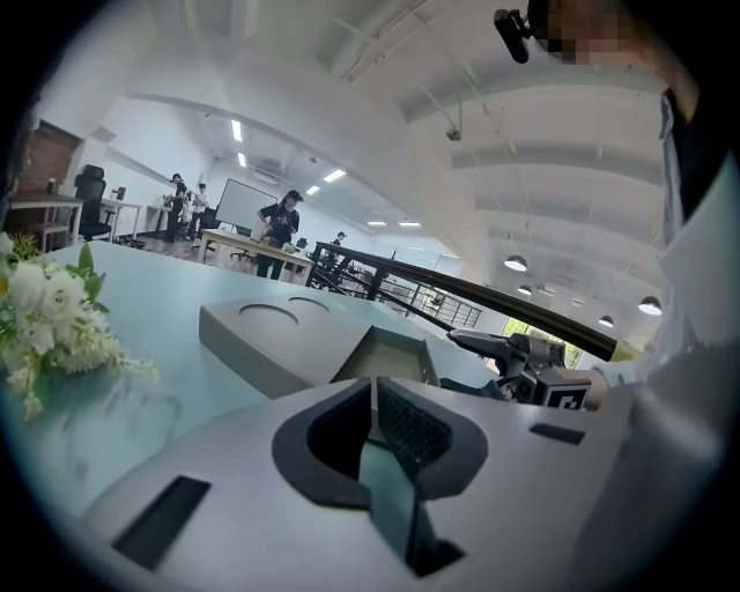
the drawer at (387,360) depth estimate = 0.310 meters
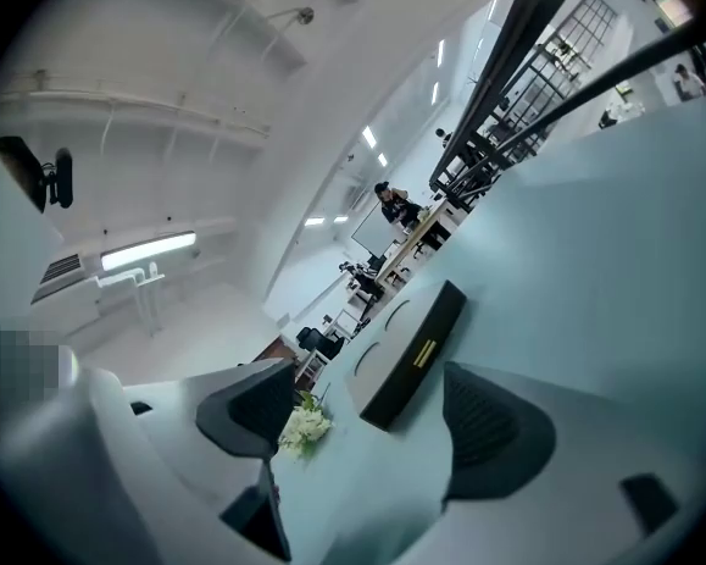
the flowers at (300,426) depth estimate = 0.351 meters
